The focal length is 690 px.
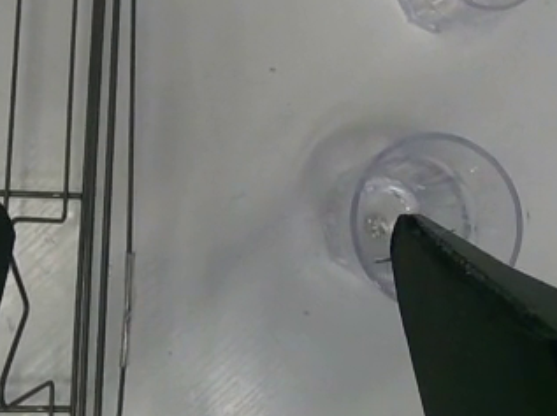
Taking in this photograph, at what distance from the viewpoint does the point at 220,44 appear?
39.9cm

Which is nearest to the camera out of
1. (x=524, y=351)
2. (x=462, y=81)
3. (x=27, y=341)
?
(x=524, y=351)

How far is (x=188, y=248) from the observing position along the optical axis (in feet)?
1.283

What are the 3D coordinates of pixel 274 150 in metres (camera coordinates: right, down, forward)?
(-0.002, -0.034, 0.403)

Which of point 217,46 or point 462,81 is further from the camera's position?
point 462,81

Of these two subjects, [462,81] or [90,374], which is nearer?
[90,374]

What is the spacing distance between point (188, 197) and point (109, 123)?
0.062m

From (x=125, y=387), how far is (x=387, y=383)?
14.9 centimetres

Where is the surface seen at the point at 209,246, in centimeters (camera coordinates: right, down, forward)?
(-3.9, 2.2, 39.4)

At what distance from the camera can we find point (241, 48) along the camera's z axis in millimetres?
401

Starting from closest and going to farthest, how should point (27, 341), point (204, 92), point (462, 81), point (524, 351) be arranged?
point (524, 351) → point (27, 341) → point (204, 92) → point (462, 81)

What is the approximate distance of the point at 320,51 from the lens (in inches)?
16.17

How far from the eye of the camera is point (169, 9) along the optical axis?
39.3cm

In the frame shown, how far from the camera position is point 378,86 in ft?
1.368

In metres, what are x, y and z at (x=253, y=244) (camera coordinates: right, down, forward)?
(-0.015, 0.021, 0.399)

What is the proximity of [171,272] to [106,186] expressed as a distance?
61 millimetres

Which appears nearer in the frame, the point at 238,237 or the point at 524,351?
the point at 524,351

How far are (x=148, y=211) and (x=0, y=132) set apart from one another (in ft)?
0.305

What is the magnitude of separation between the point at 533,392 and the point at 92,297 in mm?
321

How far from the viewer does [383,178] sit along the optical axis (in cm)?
41.5

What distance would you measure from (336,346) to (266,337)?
0.135ft

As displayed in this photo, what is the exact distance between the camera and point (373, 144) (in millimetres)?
415

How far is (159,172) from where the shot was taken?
389 millimetres
